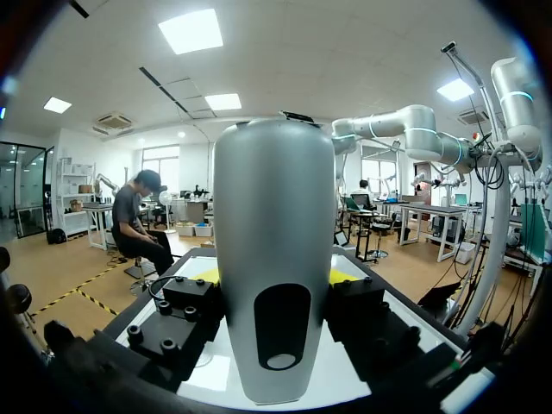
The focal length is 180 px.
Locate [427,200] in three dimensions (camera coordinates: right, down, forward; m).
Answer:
(5.021, -0.042, 4.507)

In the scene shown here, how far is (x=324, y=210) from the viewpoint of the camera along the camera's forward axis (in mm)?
75

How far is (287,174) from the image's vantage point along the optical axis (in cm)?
6.7

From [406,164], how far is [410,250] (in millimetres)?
3637

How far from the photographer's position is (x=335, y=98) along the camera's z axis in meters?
2.76

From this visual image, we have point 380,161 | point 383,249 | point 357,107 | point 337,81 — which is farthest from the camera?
point 380,161

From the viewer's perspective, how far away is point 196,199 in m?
3.98

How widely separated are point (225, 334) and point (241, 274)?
0.29m

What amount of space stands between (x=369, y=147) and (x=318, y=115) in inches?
96.59

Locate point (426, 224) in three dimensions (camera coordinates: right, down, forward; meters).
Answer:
(4.256, 0.648, 3.826)

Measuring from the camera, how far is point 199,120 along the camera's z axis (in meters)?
3.56

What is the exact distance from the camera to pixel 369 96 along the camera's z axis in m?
2.45

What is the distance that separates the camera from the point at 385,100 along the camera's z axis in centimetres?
245.9

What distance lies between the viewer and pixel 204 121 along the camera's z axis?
140.82 inches

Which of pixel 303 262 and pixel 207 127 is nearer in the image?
pixel 303 262

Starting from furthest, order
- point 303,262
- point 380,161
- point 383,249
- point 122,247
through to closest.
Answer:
point 380,161, point 383,249, point 122,247, point 303,262

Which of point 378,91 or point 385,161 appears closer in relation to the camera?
point 378,91

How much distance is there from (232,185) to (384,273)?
2431 millimetres

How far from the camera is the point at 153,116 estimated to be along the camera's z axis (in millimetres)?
2924

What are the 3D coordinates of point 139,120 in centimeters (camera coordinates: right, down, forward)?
(-304.0, -181.6, 291.0)

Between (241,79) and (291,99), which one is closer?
(241,79)

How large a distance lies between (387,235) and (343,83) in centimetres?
326.7

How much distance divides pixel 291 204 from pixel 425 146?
1.901 ft
